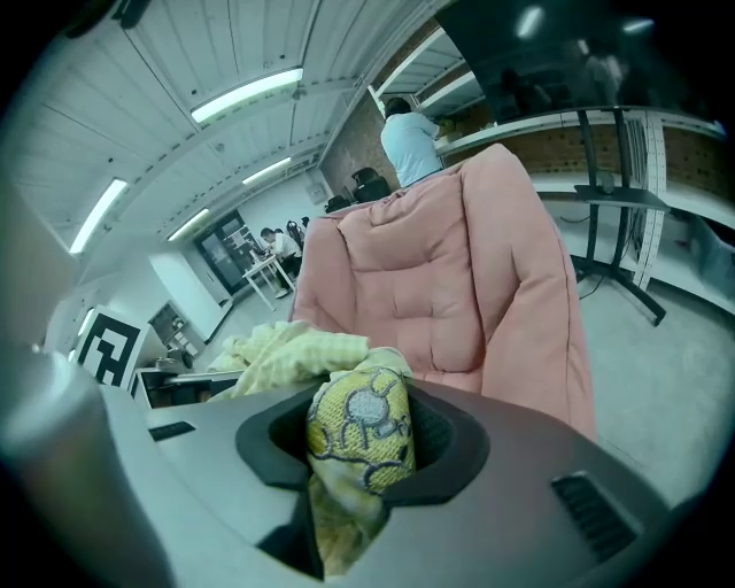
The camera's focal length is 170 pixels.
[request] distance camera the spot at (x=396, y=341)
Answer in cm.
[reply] 45.8 centimetres
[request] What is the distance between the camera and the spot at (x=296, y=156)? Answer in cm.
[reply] 371.3 centimetres
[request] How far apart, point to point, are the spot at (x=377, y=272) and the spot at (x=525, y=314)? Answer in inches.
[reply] 14.6 inches
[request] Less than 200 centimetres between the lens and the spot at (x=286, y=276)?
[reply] no
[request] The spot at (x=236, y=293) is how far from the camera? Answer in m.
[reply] 4.447 metres
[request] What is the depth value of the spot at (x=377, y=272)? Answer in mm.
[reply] 501 millimetres
